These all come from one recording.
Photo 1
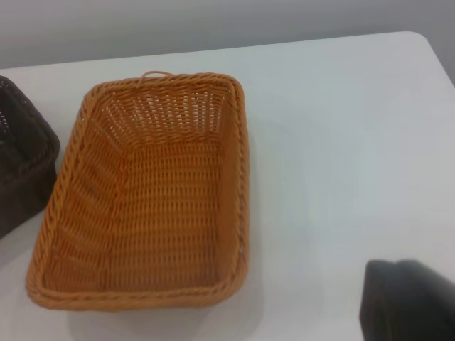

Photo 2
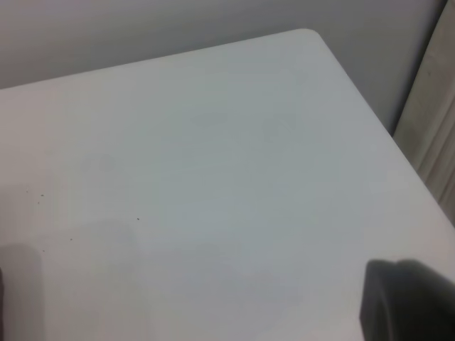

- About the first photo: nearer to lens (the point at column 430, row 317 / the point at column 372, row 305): the point at column 430, row 317
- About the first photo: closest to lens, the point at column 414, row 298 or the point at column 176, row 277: the point at column 414, row 298
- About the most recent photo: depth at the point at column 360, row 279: 0.397 meters
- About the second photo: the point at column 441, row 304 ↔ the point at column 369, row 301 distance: 0.025 meters
